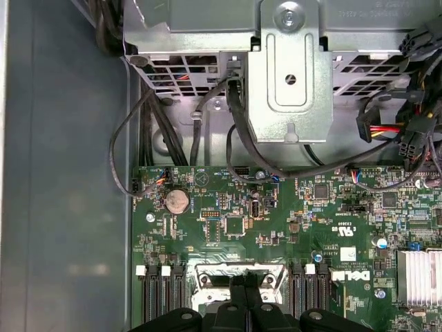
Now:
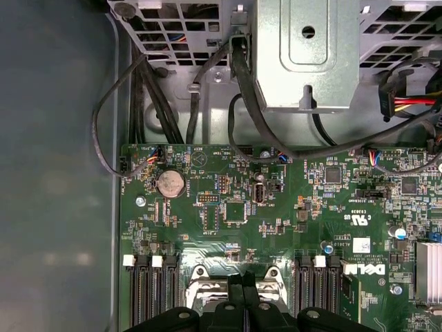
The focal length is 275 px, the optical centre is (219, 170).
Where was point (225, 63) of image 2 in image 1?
[223, 94]
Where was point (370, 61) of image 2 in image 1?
[351, 91]
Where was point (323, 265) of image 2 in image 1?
[313, 272]
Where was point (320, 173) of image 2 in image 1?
[309, 190]
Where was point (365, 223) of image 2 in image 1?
[351, 234]
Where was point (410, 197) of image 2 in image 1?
[390, 210]
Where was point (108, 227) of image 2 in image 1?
[122, 241]
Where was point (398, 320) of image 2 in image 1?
[382, 321]
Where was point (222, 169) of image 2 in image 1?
[222, 188]
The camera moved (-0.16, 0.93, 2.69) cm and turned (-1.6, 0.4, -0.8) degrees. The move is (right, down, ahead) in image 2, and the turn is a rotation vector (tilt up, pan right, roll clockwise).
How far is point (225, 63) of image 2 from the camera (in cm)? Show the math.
Same point in image 1: (223, 94)
Lens distortion: small
Without the rotation = (223, 94) rotated by (1.6, -0.4, 0.8) degrees = (222, 86)
Disparity in y = 86 − 63 = 23 px
Pixels from centre = 86 − 170 = -84 px
Depth = (focal length × move down − pixels from centre × move ahead) ÷ disparity = (275 × 0.93 − (-84) × 2.69) ÷ 23 = (255.75 − (-225.96)) ÷ 23 = 481.71 ÷ 23 = 20.9 cm
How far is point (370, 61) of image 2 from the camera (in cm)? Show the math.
Same point in image 1: (351, 91)
Lens distortion: small
Without the rotation = (351, 91) rotated by (1.6, -0.4, 0.8) degrees = (351, 85)
Disparity in y = 85 − 61 = 24 px
Pixels from centre = 85 − 170 = -85 px
Depth = (focal length × move down − pixels from centre × move ahead) ÷ disparity = (275 × 0.93 − (-85) × 2.69) ÷ 24 = (255.75 − (-228.65)) ÷ 24 = 484.4 ÷ 24 = 20.2 cm
